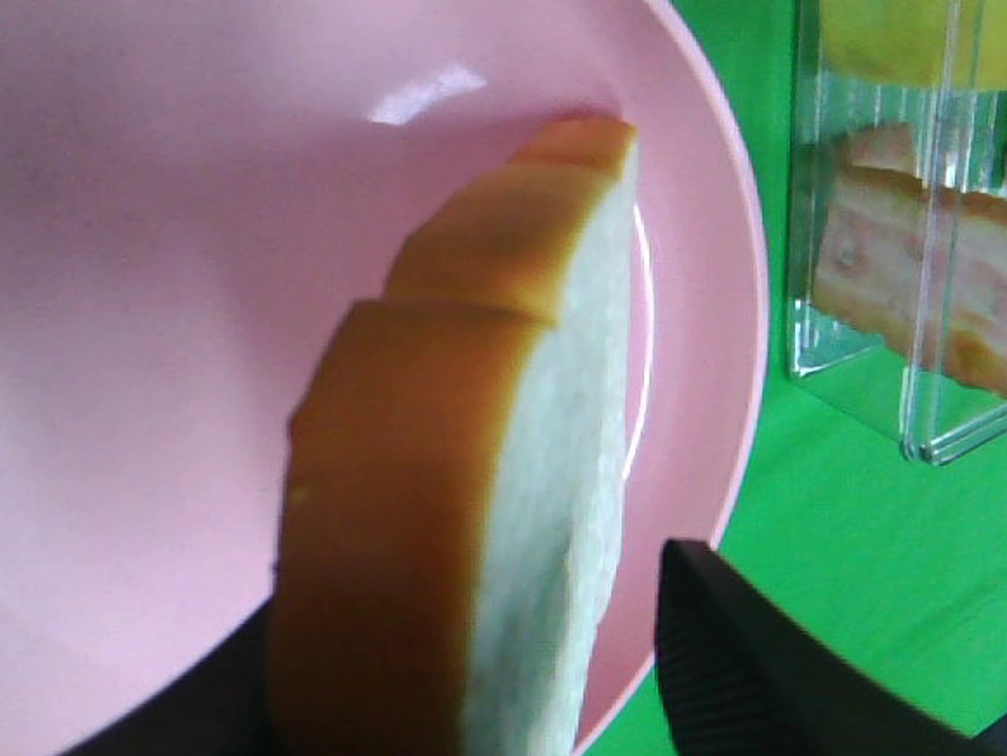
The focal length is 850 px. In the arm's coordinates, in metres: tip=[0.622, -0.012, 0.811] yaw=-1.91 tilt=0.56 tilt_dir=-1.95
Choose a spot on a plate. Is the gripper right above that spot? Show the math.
Plate: pixel (186, 178)
Where the gripper would land: (323, 426)
Gap right in the picture ≈ -0.021 m
Gap up in the picture ≈ 0.050 m
Picture right, in the arm's axes = (cos(yaw), sin(yaw)) = (cos(-1.91), sin(-1.91)) = (-0.333, -0.943)
Picture up, in the arm's axes = (-sin(yaw), cos(yaw)) = (0.943, -0.333)
Move = gap right × picture right + gap up × picture up = -0.021 × (-0.333, -0.943) + 0.050 × (0.943, -0.333) = (0.054, 0.003) m
New position = tip + move = (0.622, -0.012) + (0.054, 0.003) = (0.676, -0.009) m
Distance to move = √(0.054² + 0.003²) = 0.054 m
Lined up (within 0.02 m)? 0.054 ≥ 0.02, so no
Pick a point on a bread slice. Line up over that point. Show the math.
Bread slice: pixel (452, 517)
Where the gripper would land: (323, 426)
Gap right in the picture ≈ -0.028 m (as if seen from straight overhead; perspective puts the point's pixel right of the landing spot)
Gap up in the picture ≈ 0.040 m (as if seen from straight overhead; perspective puts the point's pixel below the landing spot)
Picture right, in the arm's axes = (cos(yaw), sin(yaw)) = (cos(-1.91), sin(-1.91)) = (-0.333, -0.943)
Picture up, in the arm's axes = (-sin(yaw), cos(yaw)) = (0.943, -0.333)
Move = gap right × picture right + gap up × picture up = -0.028 × (-0.333, -0.943) + 0.040 × (0.943, -0.333) = (0.047, 0.013) m
New position = tip + move = (0.622, -0.012) + (0.047, 0.013) = (0.669, 0.001) m
Distance to move = √(0.047² + 0.013²) = 0.049 m
Lined up to begin with (within 0.02 m)? 0.049 ≥ 0.02, so no
